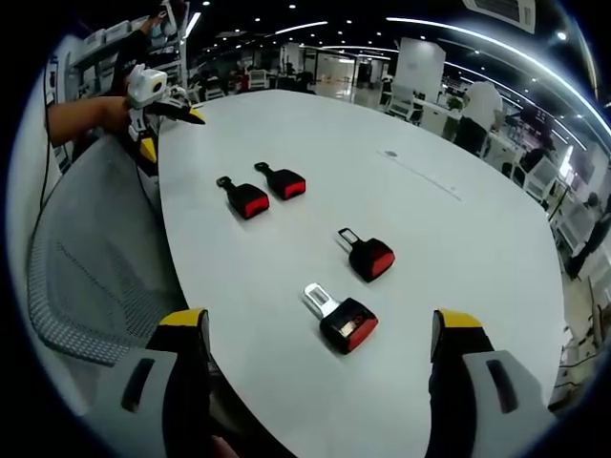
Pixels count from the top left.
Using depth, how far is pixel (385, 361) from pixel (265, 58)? 5917 millimetres
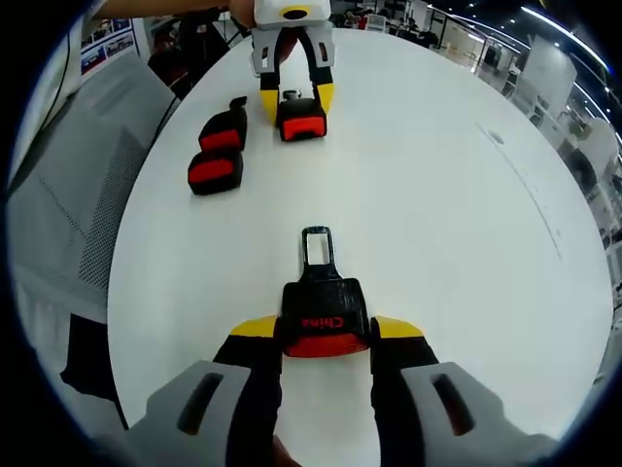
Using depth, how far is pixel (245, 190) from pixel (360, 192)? 109 millimetres
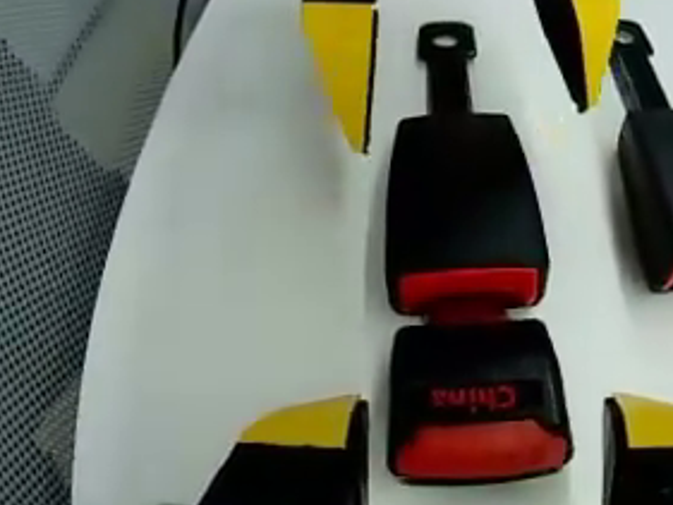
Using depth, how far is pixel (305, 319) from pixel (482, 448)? 81 millimetres
